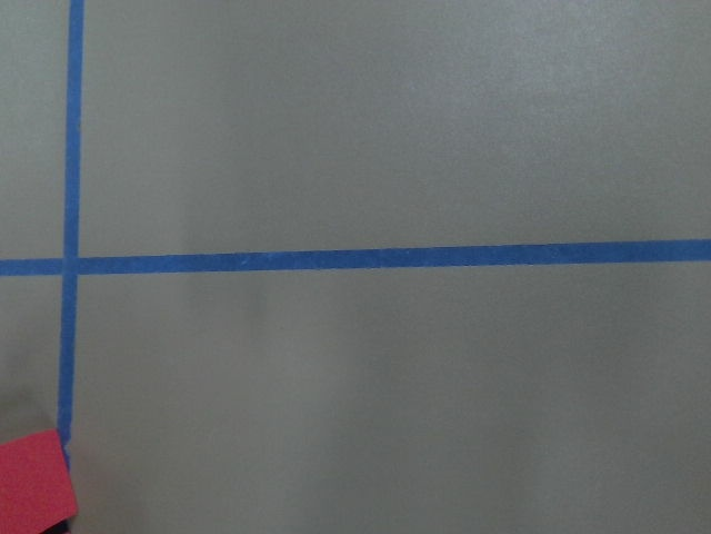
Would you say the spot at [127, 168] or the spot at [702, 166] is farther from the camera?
The spot at [127, 168]
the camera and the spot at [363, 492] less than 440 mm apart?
Yes
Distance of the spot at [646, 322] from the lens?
245 mm
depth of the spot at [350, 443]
268 mm
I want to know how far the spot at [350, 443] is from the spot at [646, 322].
157 mm
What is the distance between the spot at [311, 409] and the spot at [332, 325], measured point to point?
46 mm
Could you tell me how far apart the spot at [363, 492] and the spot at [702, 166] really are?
231 mm
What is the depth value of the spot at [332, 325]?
274 mm
